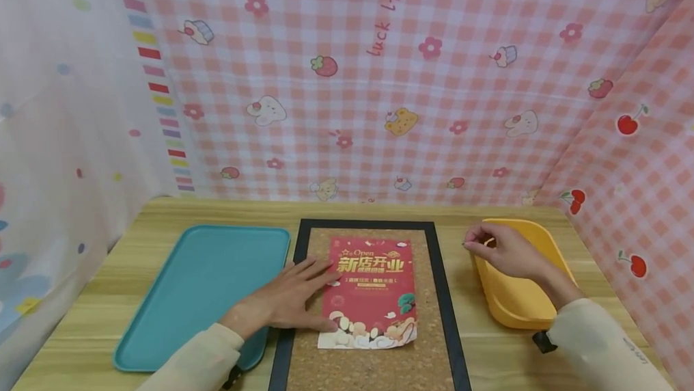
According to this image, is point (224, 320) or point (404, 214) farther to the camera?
point (404, 214)

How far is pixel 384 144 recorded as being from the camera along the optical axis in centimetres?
72.0

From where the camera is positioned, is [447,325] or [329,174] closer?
[447,325]

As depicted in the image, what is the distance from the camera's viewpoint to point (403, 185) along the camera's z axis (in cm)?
79.6

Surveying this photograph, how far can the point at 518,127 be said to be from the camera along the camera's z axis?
0.669m

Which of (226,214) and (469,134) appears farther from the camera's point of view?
(226,214)

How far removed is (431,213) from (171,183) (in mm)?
602

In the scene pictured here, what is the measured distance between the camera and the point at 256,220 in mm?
779

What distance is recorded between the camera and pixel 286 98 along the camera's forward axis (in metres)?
0.634

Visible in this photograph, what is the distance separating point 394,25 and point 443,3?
0.277ft

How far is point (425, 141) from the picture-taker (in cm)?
69.7

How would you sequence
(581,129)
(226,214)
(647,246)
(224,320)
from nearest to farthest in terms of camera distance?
(224,320)
(647,246)
(581,129)
(226,214)

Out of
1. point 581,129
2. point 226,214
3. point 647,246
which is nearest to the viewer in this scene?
point 647,246

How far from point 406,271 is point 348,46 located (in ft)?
1.559

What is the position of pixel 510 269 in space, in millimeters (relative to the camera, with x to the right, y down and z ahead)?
(247, 124, 500)

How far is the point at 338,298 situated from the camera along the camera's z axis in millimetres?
632

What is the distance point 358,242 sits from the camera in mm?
731

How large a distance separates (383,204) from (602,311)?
0.486 metres

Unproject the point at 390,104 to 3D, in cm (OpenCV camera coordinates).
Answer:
(8.4, -19.5, 64.7)

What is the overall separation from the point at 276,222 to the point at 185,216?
19.9 centimetres

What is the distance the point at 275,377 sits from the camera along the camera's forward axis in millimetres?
538

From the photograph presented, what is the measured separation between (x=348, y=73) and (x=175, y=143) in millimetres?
401

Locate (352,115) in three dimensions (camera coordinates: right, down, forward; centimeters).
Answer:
(1.1, -17.6, 67.0)
